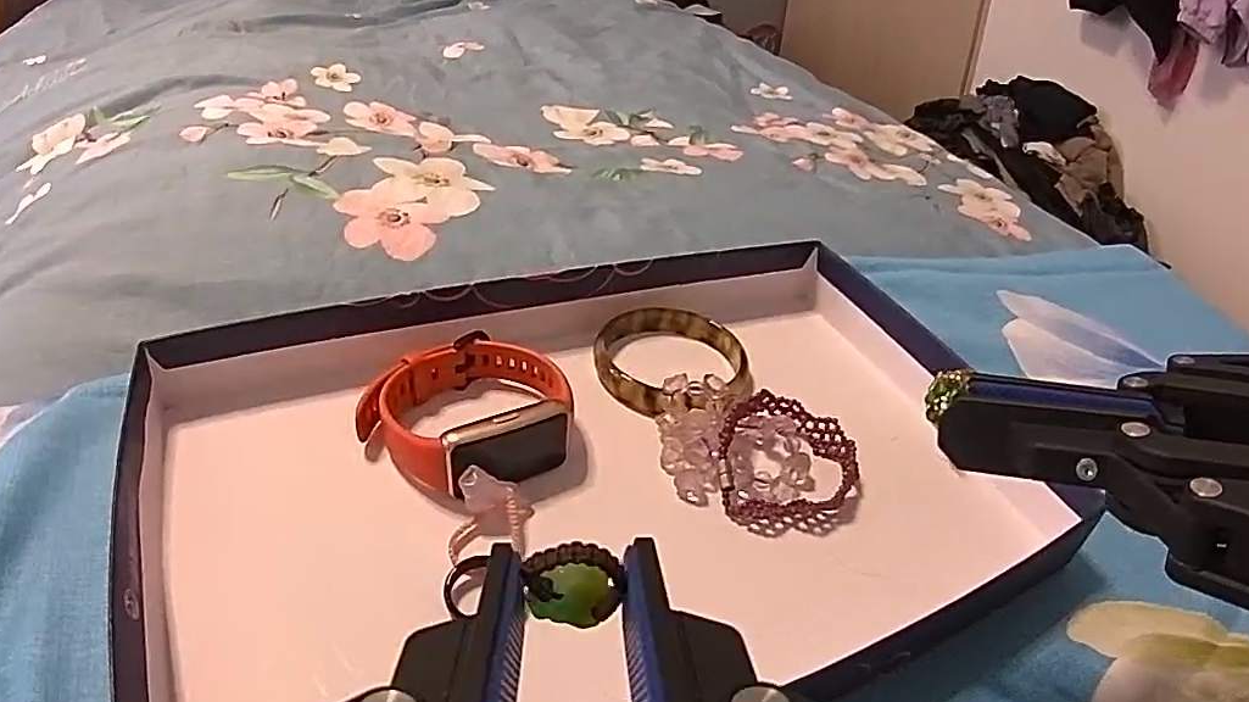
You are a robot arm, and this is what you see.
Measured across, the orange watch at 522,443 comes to 6.8 cm.
